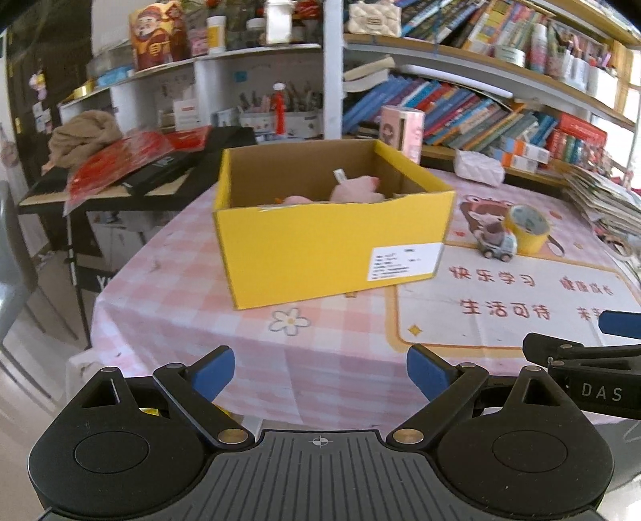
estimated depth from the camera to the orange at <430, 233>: no orange in view
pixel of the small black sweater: not visible
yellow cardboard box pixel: <329, 244>
